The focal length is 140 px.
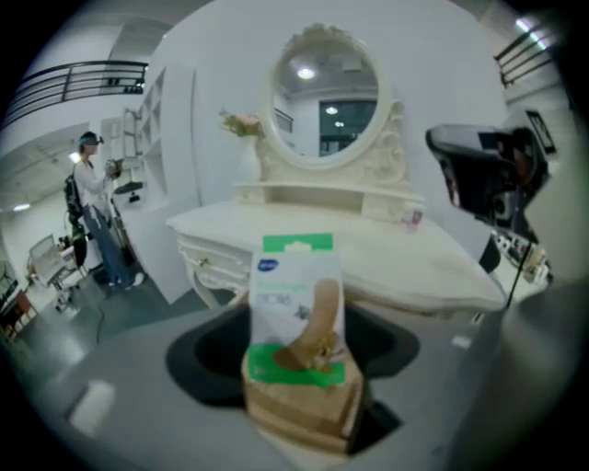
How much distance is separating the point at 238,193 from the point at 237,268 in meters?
0.376

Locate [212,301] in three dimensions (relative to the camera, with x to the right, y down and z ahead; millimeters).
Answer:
(-487, 383, 694)

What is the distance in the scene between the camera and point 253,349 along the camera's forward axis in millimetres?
69

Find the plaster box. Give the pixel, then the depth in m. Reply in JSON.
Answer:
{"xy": [297, 313], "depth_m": 0.076}

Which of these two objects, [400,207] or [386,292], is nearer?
[386,292]

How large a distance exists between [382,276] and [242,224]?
1.142 feet

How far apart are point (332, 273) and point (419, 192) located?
595mm

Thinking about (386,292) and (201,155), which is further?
(201,155)

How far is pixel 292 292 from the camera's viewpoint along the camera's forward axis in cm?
8.1

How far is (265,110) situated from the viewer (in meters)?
0.479

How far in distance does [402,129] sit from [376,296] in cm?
58.6

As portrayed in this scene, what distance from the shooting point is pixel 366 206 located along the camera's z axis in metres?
0.392

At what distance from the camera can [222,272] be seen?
37.2 cm

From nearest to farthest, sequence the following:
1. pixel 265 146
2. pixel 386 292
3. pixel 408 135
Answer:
pixel 386 292 → pixel 408 135 → pixel 265 146

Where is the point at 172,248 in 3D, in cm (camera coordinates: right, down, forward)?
(-93.2, 10.0, 84.7)

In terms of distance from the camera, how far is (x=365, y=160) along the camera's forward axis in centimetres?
42.2

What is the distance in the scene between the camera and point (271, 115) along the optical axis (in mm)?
499

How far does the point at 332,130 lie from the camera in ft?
1.533
